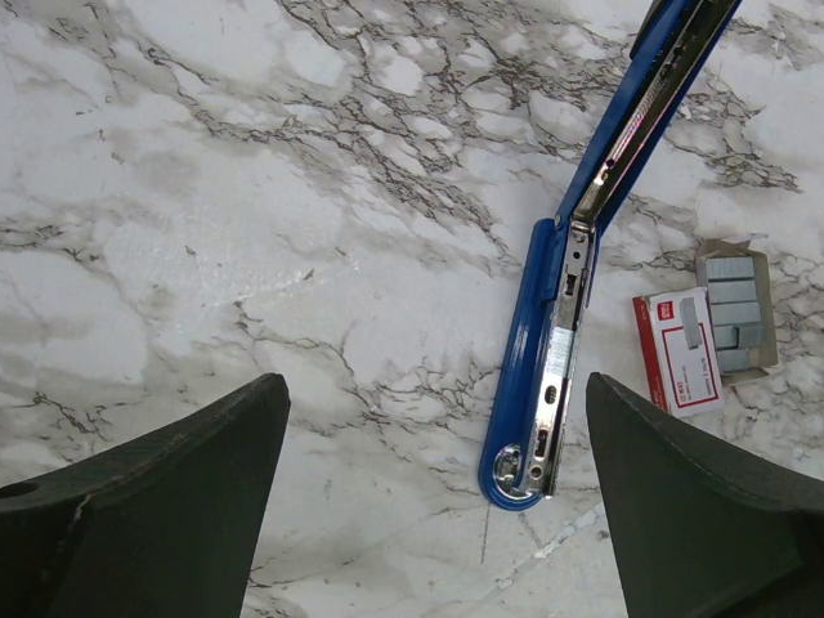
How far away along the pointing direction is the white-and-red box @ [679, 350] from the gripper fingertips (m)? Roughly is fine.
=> About 0.10 metres along the axis.
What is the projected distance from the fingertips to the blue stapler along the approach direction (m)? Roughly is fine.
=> 0.15 metres in the pointing direction.
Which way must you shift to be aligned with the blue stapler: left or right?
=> right
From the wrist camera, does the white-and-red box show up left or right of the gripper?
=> Confirmed: right.
